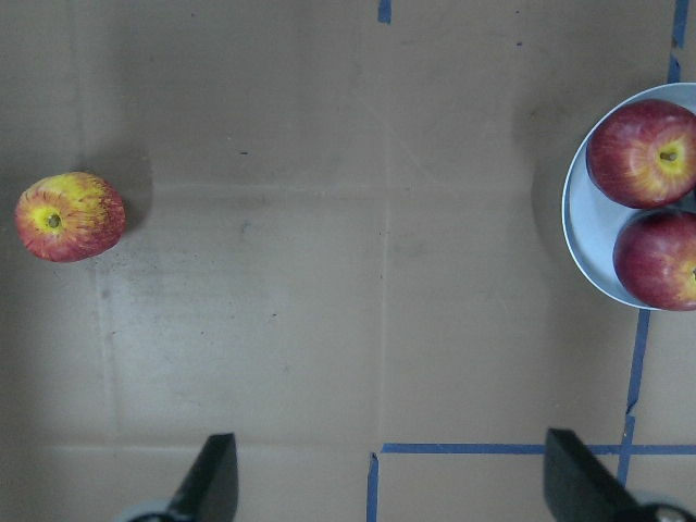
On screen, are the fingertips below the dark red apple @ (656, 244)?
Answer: Yes.
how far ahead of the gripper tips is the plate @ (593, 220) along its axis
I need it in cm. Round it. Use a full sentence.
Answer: The along-axis distance from the fingertips to the plate @ (593, 220) works out to 26 centimeters.
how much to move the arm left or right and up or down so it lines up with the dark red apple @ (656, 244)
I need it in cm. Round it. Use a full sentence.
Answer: Pointing the fingers straight at the dark red apple @ (656, 244) calls for a shift of 21 centimeters to the right and 5 centimeters up.
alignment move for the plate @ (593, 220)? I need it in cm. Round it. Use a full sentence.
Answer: To aim the arm at the plate @ (593, 220), jog it 19 centimeters to the right and 7 centimeters up.
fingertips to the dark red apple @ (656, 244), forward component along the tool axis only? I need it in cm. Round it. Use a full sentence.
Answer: The fingertips would draw level with the dark red apple @ (656, 244) after a forward move of 21 centimeters.
